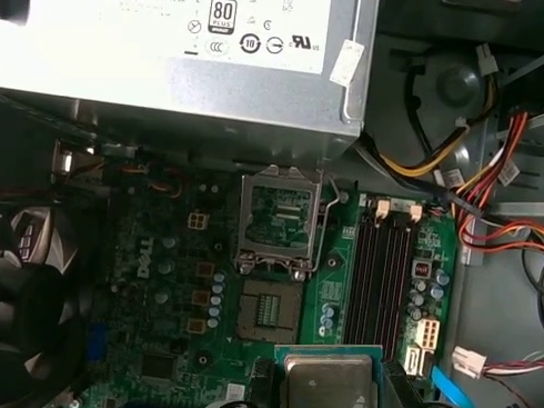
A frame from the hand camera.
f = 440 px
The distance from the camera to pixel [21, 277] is 183 mm.
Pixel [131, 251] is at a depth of 291 mm.
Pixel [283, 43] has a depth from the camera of 147 mm.
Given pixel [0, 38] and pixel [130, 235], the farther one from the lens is pixel [130, 235].
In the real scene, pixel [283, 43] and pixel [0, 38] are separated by 94 mm, point to point.
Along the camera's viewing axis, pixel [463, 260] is 290 mm out.
